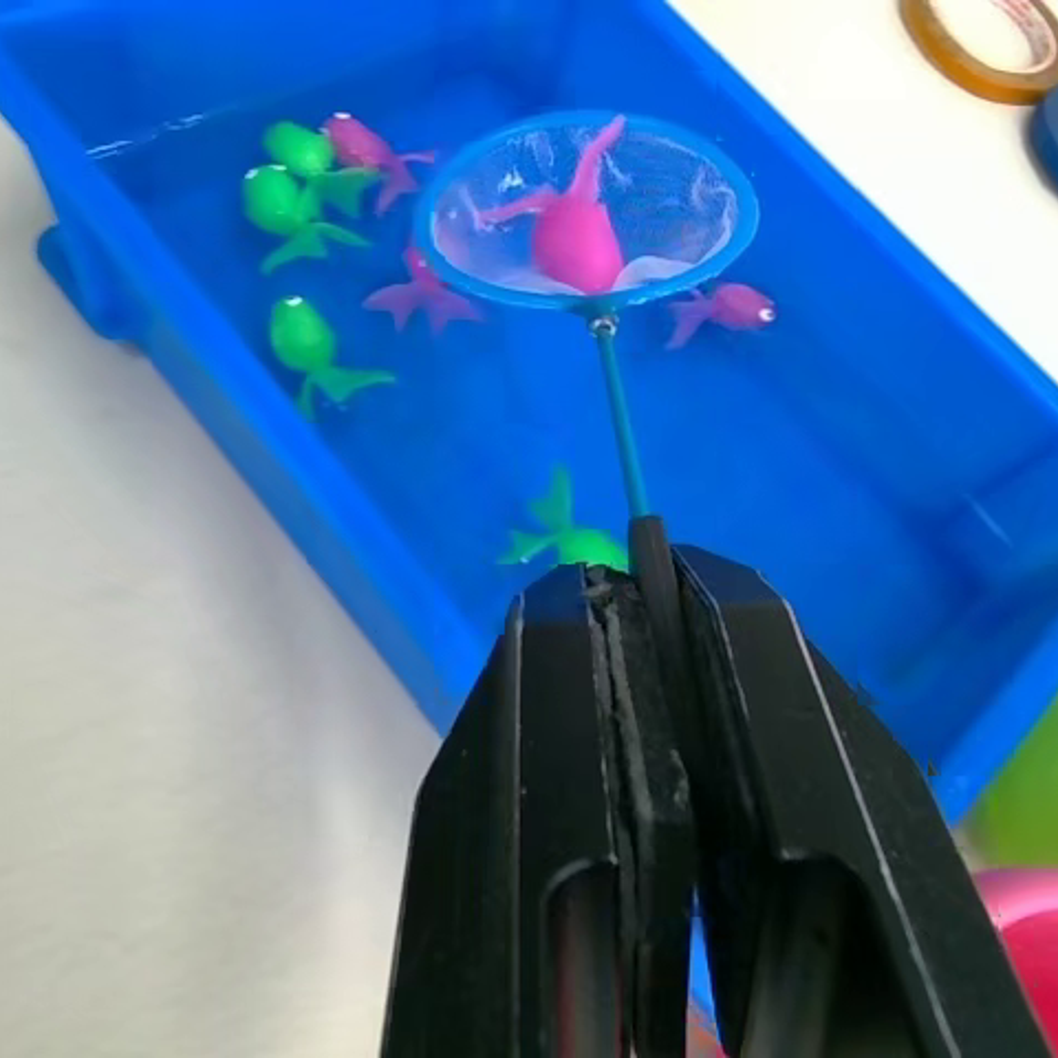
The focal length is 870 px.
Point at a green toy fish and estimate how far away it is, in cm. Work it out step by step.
Position in the image: (303, 340)
Edge pixels: (303, 300), (349, 397)
Apparent size = √((349 - 303)² + (397 - 300)²) = 107 px
Physical size ≈ 3.0 cm
Distance from the camera = focal length × physical size / apparent size = 870 × 3.0 / 107 = 24.4 cm
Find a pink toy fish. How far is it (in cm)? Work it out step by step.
Position in the image: (735, 307)
Edge pixels: (676, 321), (771, 299)
Apparent size = √((771 - 676)² + (321 - 299)²) = 98 px
Physical size ≈ 3.2 cm
Distance from the camera = focal length × physical size / apparent size = 870 × 3.2 / 98 = 28.4 cm
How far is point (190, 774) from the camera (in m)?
0.215
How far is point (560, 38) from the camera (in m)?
0.297
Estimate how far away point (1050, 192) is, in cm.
43.2
